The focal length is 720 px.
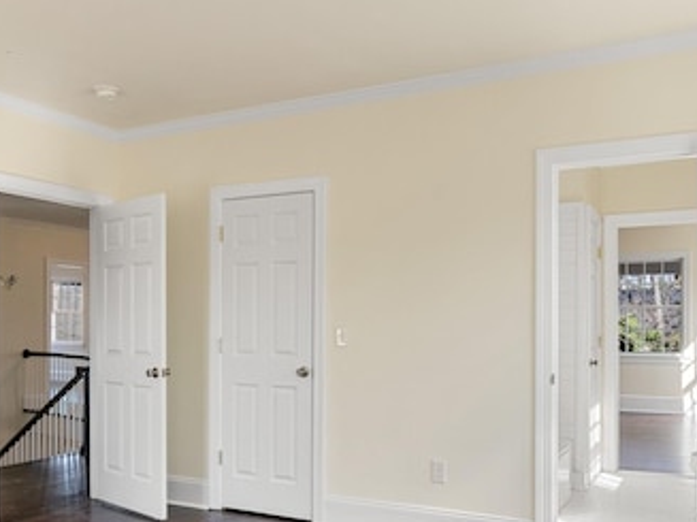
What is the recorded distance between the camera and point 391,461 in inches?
162

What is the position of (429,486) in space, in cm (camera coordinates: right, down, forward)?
(47, 130, 400)

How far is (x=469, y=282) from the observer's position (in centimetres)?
399

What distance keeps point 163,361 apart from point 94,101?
5.42 feet

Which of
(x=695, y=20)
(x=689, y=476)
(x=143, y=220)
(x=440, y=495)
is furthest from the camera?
(x=689, y=476)

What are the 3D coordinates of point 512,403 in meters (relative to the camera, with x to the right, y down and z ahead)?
(0.90, 0.78, 3.82)

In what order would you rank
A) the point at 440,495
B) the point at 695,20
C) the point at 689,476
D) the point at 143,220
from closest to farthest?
1. the point at 695,20
2. the point at 440,495
3. the point at 143,220
4. the point at 689,476

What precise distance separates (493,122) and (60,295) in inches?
237

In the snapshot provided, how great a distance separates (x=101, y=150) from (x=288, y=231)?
1.59 metres

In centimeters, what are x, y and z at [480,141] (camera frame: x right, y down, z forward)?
(73, -65, 403)

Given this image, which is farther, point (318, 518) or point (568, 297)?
point (568, 297)

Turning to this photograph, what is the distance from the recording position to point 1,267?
754cm

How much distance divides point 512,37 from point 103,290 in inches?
123

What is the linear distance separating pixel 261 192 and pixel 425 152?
1142 mm

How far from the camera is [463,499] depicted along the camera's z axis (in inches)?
153

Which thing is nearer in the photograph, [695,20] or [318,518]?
[695,20]

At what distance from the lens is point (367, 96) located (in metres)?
4.34

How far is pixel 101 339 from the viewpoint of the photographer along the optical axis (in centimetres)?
496

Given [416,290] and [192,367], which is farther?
[192,367]

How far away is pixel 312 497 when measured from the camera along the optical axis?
4.33 m

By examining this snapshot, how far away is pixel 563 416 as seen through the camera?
18.1 ft

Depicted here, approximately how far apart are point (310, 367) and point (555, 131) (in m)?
1.98

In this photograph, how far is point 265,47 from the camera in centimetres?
371
